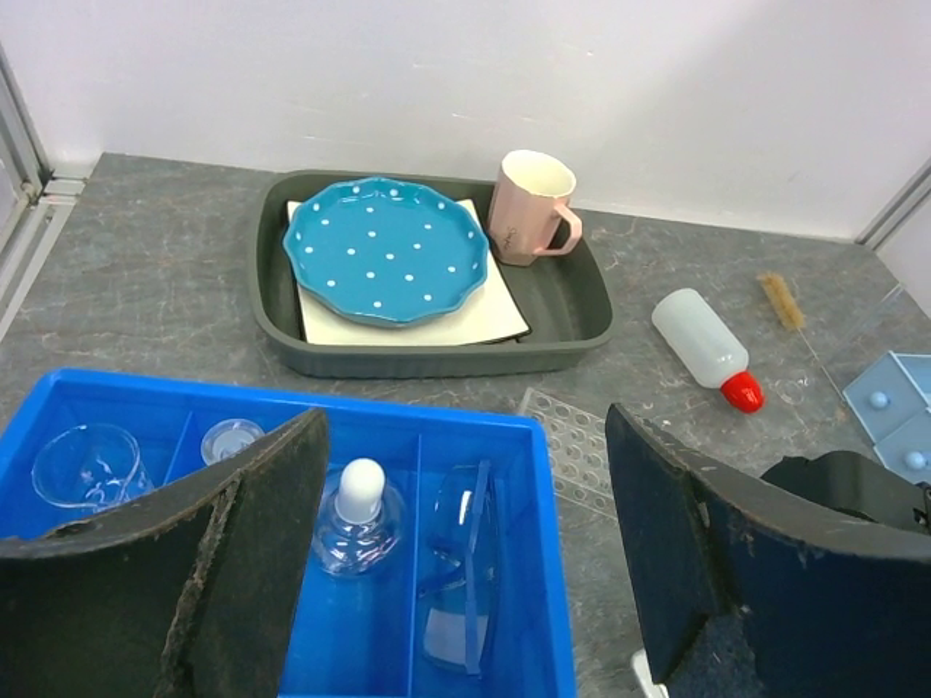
Prompt: How long is it, the white red-nozzled squeeze bottle?
Response: about 15.1cm

Prompt: Grasp planning: width of the white stopper?
Response: about 2.6cm

Prompt: Could a parallel gripper set to 5cm close around the pink-and-white mug? Reply YES or NO.
Response: NO

Prompt: Would a ruler show the white red-nozzled squeeze bottle as wider than 12cm? Reply YES or NO.
Response: NO

Prompt: Estimate how far from the lens the thin brown stick is.
Response: about 72.4cm

Prompt: The blue dotted plate at 386,250 from the white red-nozzled squeeze bottle at 703,342, distance?
Response: about 34.1cm

Prompt: Need to know the nearer one: the blue bin or the light blue compartment tray at 888,400.
Response: the blue bin

